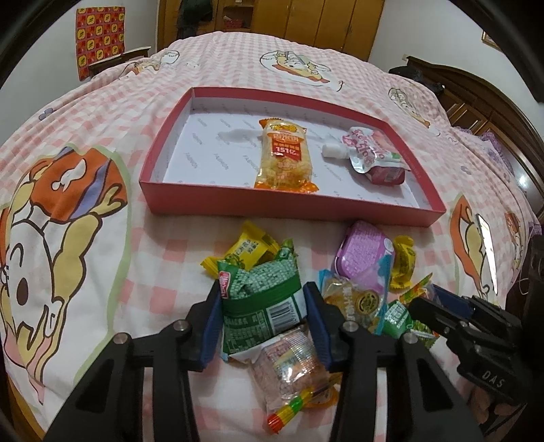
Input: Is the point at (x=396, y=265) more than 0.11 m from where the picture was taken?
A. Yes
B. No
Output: A. Yes
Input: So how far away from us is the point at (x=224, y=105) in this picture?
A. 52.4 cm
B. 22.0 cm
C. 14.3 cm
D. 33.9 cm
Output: B. 22.0 cm
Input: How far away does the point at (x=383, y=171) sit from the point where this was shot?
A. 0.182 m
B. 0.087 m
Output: A. 0.182 m
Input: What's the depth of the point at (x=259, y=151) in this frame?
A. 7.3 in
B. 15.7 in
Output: A. 7.3 in
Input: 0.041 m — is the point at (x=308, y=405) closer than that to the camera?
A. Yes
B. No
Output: B. No
